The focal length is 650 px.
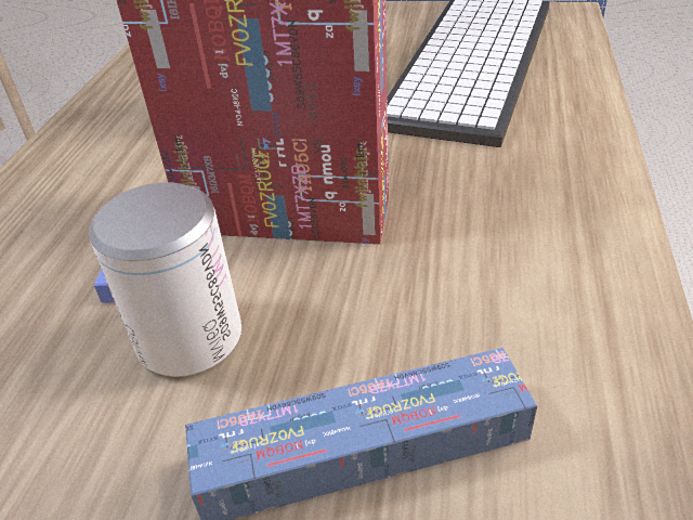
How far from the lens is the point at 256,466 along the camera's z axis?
34.2 cm

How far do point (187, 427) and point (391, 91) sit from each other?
1.475 feet

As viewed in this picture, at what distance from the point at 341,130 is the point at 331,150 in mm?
18

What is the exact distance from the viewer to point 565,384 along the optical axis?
1.351 ft

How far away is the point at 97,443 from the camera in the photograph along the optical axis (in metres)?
0.398

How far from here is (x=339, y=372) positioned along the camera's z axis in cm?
42.9

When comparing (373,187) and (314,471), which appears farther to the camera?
(373,187)

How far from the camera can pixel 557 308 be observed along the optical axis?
462 mm

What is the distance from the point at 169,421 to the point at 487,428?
19.4 cm

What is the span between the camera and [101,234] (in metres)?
0.375

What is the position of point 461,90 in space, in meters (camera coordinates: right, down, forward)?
(0.120, -0.177, 0.680)

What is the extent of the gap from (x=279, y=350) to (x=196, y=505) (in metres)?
0.130

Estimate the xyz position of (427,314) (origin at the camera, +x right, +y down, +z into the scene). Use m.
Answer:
(0.057, 0.039, 0.464)

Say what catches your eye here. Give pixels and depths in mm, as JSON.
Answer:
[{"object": "can", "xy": [168, 276], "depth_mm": 374}, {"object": "keyboard", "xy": [468, 72], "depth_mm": 711}, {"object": "box", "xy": [355, 434], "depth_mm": 353}]

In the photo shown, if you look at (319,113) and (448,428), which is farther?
(319,113)

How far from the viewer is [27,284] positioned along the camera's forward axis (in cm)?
51.3

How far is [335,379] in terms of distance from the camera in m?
0.425

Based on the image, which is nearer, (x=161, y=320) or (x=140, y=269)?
(x=140, y=269)
